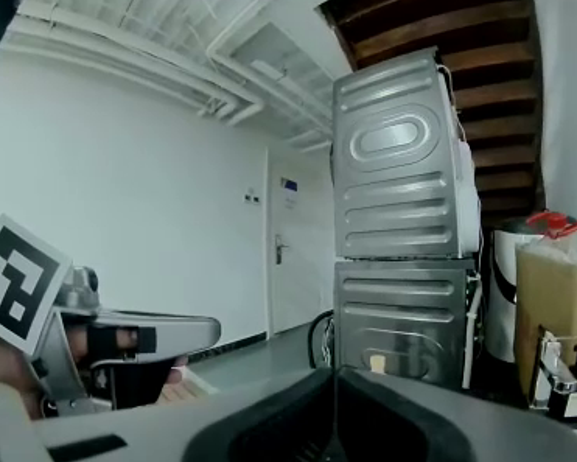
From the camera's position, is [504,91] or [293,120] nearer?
[504,91]

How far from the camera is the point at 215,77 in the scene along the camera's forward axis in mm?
1720

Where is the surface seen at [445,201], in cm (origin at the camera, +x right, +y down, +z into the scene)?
(49.9, -10.5, 65.0)

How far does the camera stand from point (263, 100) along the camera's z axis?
2.026 metres

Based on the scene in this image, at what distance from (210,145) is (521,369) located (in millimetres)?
2576

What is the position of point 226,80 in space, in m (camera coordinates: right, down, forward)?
(-0.534, -1.213, 1.768)

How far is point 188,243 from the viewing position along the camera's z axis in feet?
6.471

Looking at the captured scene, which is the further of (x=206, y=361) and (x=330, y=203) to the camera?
(x=330, y=203)

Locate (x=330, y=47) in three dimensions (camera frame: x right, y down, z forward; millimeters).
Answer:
(248, -1333, 1466)

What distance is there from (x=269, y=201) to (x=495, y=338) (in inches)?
92.85

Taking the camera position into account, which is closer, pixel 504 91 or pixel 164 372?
pixel 164 372

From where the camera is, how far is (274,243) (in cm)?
261.6

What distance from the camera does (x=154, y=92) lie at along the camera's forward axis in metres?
1.811

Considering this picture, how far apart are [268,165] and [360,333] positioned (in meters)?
2.198

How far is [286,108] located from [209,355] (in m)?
2.557

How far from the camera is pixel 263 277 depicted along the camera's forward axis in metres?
2.465

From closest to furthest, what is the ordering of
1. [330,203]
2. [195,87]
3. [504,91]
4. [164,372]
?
1. [164,372]
2. [504,91]
3. [195,87]
4. [330,203]

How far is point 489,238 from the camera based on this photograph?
124.1 centimetres

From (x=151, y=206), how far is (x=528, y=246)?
2234 millimetres

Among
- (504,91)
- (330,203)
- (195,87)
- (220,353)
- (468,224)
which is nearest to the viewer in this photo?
(468,224)

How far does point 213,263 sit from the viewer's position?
6.907 feet

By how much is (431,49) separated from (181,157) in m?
1.941

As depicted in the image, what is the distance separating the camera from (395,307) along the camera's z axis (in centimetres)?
73.1
